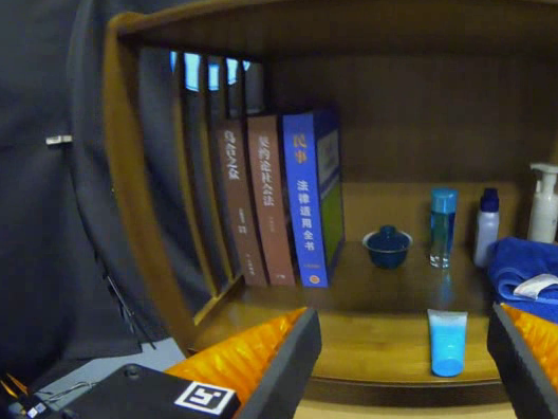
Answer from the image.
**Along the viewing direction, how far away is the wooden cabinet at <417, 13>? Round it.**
About 22 centimeters

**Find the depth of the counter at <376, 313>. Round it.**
About 42 centimeters

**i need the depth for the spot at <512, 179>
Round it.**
About 48 centimeters

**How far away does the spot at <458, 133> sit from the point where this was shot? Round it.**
About 49 centimeters

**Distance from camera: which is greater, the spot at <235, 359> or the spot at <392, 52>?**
The spot at <392, 52>

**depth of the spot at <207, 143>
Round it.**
About 43 centimeters

